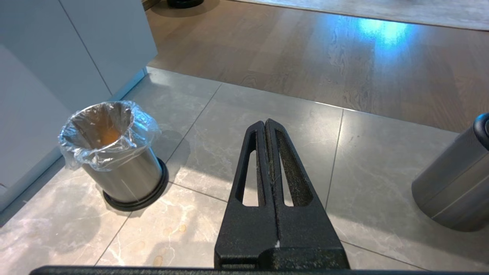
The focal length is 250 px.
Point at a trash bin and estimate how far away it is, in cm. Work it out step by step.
Pixel: (109, 133)
Opposite edges: (76, 112), (163, 190)
Size in the image = √((163 - 76)² + (190 - 112)²) = 117 px
Actual size ≈ 35.3 cm
Distance from the camera = focal length × actual size / size in the image = 250 × 35.3 / 117 = 75.4 cm
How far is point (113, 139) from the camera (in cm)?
77.7
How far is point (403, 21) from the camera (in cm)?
152.6
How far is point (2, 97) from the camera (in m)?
0.682
